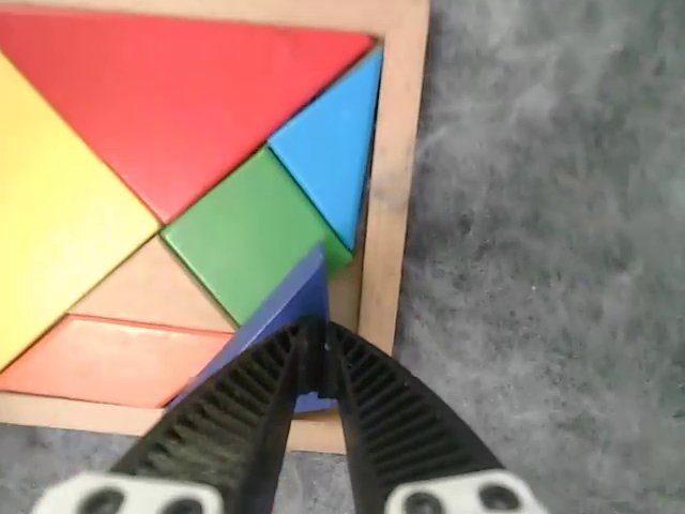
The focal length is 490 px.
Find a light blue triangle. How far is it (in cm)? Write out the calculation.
Pixel: (326, 150)
Edges: (271, 136), (369, 150)
Size in the image = sqrt((369 - 271)**2 + (150 - 136)**2) = 99 px
Physical size ~ 2.4 cm
Distance = focal length * physical size / size in the image = 490 * 2.4 / 99 = 11.9 cm
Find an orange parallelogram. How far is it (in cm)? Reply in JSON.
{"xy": [107, 359], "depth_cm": 13.5}
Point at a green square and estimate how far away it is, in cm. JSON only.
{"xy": [241, 236], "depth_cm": 12.4}
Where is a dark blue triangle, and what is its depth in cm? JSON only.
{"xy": [284, 316], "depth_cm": 11.7}
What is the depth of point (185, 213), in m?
0.124
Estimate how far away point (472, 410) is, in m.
0.143
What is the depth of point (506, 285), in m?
0.135
